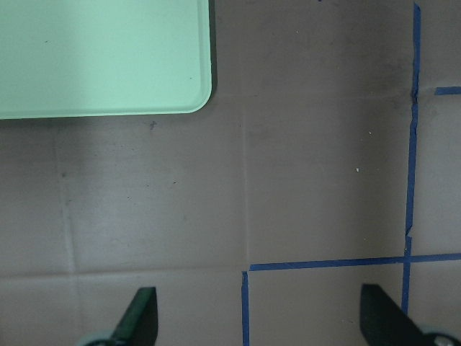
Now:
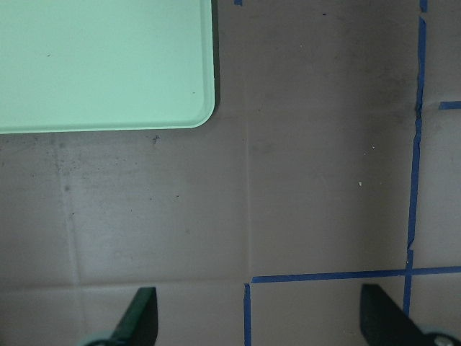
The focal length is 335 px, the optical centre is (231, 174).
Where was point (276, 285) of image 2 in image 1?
[274, 273]
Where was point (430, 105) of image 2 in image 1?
[426, 91]
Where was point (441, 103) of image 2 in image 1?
[437, 88]
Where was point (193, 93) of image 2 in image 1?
[190, 78]
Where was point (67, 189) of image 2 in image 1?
[64, 175]
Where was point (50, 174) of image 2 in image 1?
[47, 160]
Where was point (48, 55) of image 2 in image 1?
[46, 41]
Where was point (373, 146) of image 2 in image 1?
[370, 132]
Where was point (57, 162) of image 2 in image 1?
[54, 148]
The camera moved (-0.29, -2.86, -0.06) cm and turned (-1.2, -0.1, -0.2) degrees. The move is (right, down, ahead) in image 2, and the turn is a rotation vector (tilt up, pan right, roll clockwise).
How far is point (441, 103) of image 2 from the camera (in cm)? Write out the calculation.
Match in image 1: (437, 88)
Lens distortion: small
With the camera's turn undone = (437, 88) rotated by (1.2, 0.1, 0.2) degrees = (439, 81)
Parallax in y = 81 − 103 = -22 px
Pixels from centre = 81 − 174 = -93 px
Depth = (focal length × move down − pixels from centre × move ahead) ÷ parallax = (335 × (-2.86) − (-93) × (-0.06)) ÷ (-22) = (-958.1 − 5.58) ÷ (-22) = -963.68 ÷ (-22) = 43.8 cm
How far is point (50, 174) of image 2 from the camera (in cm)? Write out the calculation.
Match in image 1: (47, 160)
Lens distortion: small
With the camera's turn undone = (47, 160) rotated by (1.2, 0.1, 0.2) degrees = (48, 152)
Parallax in y = 152 − 174 = -22 px
Pixels from centre = 152 − 174 = -22 px
Depth = (focal length × move down − pixels from centre × move ahead) ÷ parallax = (335 × (-2.86) − (-22) × (-0.06)) ÷ (-22) = (-958.1 − 1.32) ÷ (-22) = -959.42 ÷ (-22) = 43.6 cm
